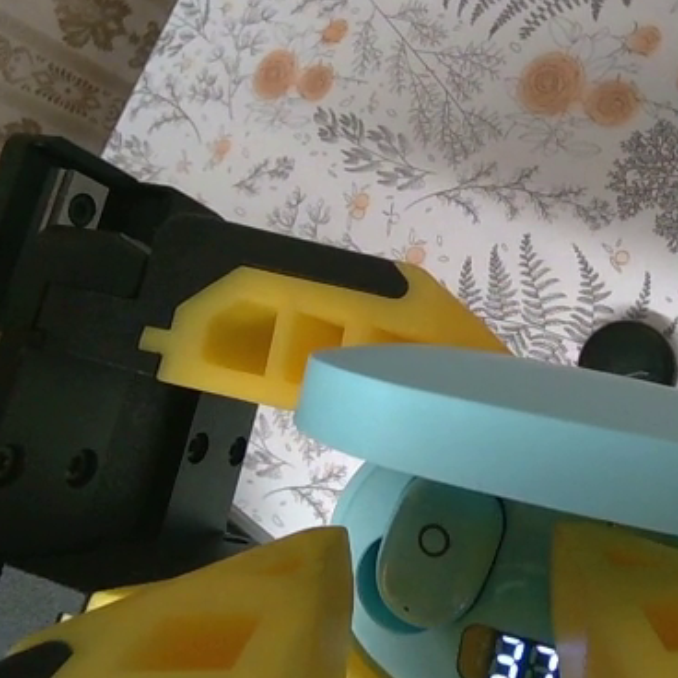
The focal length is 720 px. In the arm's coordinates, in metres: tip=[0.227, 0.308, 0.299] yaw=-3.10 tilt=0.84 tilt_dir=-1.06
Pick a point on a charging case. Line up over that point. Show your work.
Charging case: at (520, 666)
Spot straight below the gripper: (452, 557)
Gap right in the image ≈ 0.006 m
Gap up in the image ≈ -0.014 m
Image right, in the arm's axes = (cos(yaw), sin(yaw)) = (cos(-3.10), sin(-3.10)) = (-0.999, -0.042)
Image up, in the arm's axes = (-sin(yaw), cos(yaw)) = (0.042, -0.999)
Move = gap right × image right + gap up × image up = 0.006 × (-0.999, -0.042) + (-0.014) × (0.042, -0.999) = (-0.007, 0.014) m
Target = tip + move = (0.227, 0.308) + (-0.007, 0.014) = (0.220, 0.322) m
Length of the move = √((-0.007)² + 0.014²) = 0.016 m
Lined up before the move (within 0.02 m)? 0.016 < 0.02, so yes
